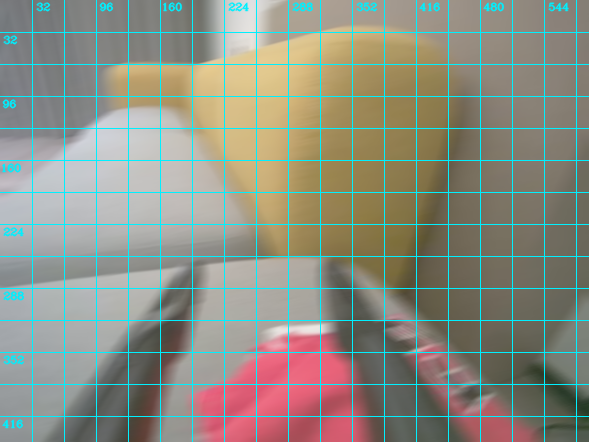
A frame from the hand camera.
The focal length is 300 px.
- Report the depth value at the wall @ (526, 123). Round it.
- 48 centimetres
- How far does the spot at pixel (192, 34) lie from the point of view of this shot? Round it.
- 293 centimetres
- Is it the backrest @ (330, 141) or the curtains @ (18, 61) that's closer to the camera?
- The backrest
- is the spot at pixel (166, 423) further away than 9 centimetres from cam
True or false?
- True
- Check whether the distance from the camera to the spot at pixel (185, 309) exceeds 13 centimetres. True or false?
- False
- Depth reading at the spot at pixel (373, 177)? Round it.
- 55 centimetres
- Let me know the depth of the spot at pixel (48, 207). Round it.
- 54 centimetres
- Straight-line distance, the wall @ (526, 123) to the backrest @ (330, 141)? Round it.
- 28 centimetres
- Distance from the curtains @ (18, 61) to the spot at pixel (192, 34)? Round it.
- 159 centimetres
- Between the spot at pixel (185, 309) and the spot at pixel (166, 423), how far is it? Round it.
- 17 centimetres
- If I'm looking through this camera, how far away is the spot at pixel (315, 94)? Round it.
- 48 centimetres
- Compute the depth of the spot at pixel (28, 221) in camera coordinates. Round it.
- 49 centimetres
